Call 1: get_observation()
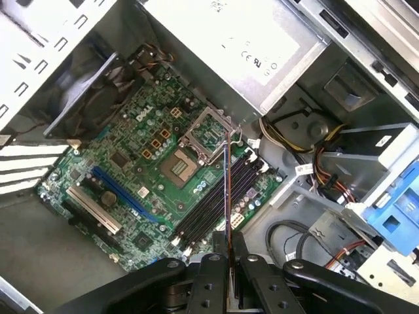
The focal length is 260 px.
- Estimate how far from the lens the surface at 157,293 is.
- 10.0 cm.
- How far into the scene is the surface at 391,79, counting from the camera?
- 19.8 cm.
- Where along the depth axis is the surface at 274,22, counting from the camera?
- 20.3 cm.
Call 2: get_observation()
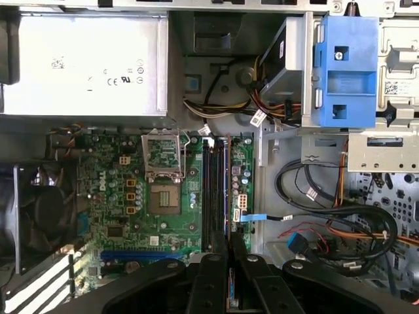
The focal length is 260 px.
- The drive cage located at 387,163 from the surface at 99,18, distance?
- 25.3 cm.
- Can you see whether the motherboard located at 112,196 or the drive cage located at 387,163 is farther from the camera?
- The motherboard.
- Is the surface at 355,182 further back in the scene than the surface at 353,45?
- Yep.
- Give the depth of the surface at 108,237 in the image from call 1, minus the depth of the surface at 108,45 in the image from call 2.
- 14.9 cm.
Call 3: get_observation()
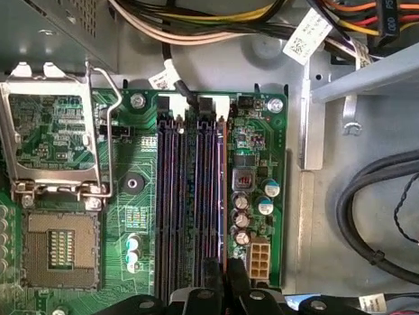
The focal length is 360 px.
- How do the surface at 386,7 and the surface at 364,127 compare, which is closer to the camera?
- The surface at 386,7.
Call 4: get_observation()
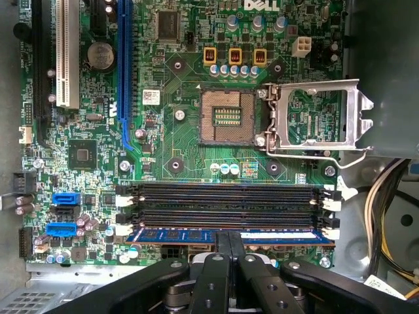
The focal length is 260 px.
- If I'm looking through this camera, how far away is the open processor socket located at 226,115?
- 19.6 cm.
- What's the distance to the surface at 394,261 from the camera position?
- 21.4 cm.
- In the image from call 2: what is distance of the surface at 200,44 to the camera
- 20.5 cm.
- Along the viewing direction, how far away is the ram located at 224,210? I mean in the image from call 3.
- 17.9 cm.
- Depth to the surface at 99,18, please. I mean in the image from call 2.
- 19.9 cm.
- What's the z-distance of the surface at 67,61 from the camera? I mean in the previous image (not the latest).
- 15.6 cm.
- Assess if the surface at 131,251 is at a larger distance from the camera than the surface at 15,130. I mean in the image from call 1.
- Yep.
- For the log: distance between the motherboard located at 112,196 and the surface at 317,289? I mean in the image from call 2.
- 30.0 cm.
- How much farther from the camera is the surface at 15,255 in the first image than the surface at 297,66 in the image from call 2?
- 5.6 cm.
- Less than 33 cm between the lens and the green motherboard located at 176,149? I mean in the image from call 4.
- Yep.
